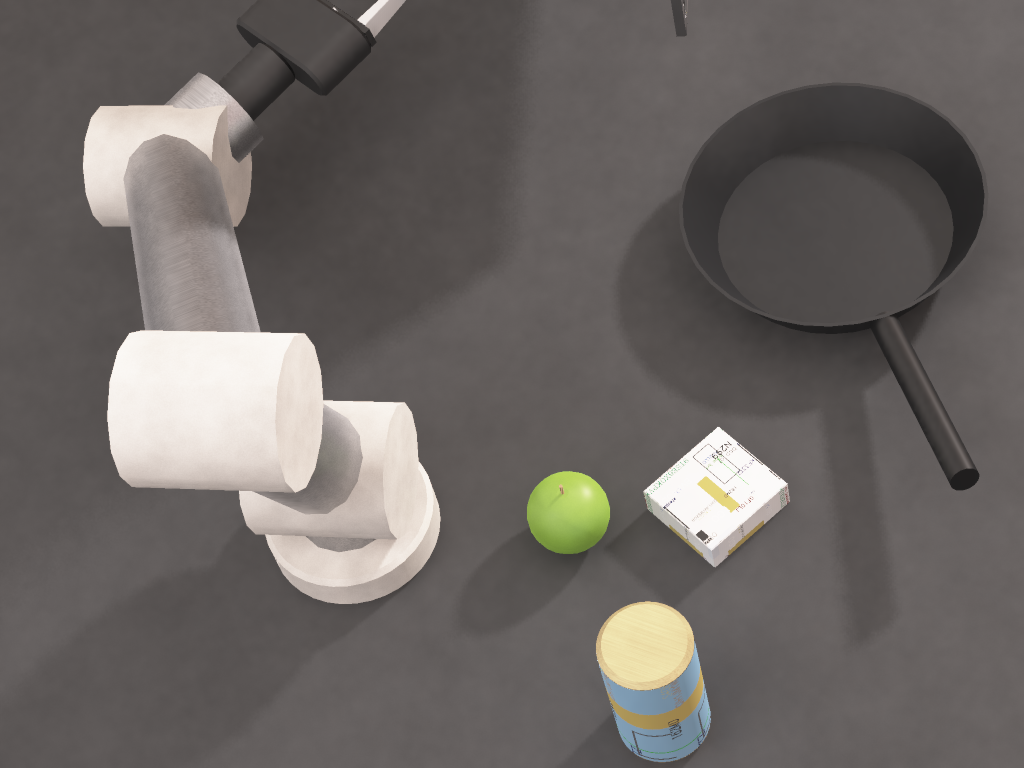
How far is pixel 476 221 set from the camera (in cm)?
194.1

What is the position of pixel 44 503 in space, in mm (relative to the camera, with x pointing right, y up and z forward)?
(-369, -94, 1856)

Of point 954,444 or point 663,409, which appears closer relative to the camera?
point 954,444

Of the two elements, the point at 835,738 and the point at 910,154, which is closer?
the point at 835,738

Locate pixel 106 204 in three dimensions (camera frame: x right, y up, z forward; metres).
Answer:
(-0.325, 0.144, 1.883)

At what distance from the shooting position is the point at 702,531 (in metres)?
1.712

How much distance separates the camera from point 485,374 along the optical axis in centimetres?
185.4

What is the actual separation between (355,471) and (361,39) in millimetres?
425

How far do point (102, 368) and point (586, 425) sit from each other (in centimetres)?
41.0

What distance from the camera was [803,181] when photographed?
1.902 metres

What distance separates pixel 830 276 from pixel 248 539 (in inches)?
19.61

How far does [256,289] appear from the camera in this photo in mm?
1940

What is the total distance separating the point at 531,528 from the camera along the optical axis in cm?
173.0

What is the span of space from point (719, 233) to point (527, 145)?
0.195 meters

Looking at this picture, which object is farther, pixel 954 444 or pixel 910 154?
pixel 910 154

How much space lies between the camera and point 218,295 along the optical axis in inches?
61.24

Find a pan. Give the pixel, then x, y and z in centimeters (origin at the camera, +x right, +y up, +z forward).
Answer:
(841,223), at (26.3, 12.8, 187.3)

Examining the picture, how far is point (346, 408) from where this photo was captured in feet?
5.560
